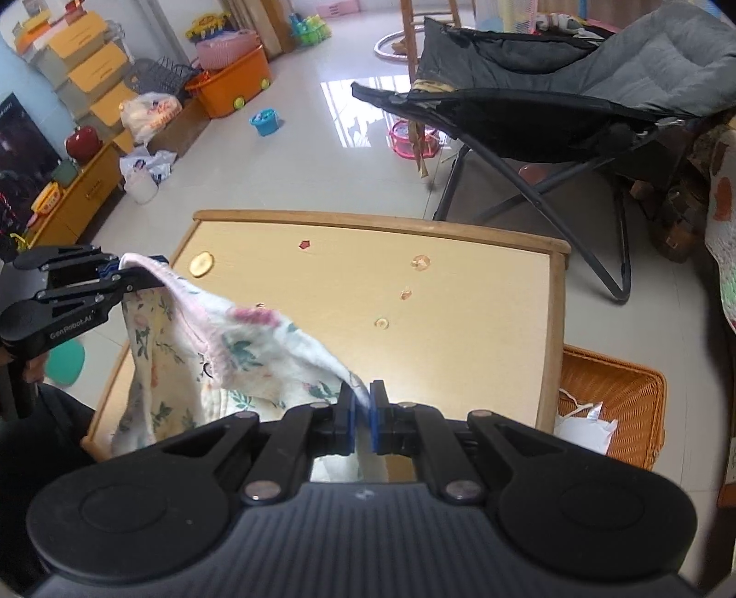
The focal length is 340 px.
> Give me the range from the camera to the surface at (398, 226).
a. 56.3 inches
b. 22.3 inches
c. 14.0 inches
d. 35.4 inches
c
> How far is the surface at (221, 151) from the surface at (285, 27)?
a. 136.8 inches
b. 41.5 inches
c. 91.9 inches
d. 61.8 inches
d
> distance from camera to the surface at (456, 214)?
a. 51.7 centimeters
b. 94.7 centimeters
b
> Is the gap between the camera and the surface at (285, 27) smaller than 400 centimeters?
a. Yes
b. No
a
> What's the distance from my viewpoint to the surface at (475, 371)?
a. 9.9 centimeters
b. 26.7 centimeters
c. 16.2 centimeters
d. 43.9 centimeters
b
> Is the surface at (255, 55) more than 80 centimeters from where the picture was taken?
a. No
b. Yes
b
